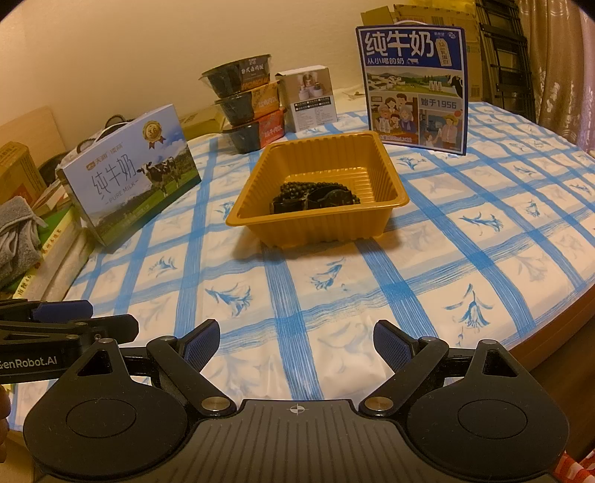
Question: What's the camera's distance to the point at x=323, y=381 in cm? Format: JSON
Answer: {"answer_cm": 21.8}

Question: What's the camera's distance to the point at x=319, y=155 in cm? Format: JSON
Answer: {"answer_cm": 49.9}

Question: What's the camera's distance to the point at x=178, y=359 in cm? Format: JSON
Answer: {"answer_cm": 7.6}

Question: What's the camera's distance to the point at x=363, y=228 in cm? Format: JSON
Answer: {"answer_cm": 32.7}

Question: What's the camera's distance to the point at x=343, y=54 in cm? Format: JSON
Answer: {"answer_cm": 108.9}

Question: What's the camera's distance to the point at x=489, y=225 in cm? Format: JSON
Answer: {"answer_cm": 31.2}

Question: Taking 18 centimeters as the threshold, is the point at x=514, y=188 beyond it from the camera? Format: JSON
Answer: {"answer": true}

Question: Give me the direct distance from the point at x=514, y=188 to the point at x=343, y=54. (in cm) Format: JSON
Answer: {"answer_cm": 115.0}

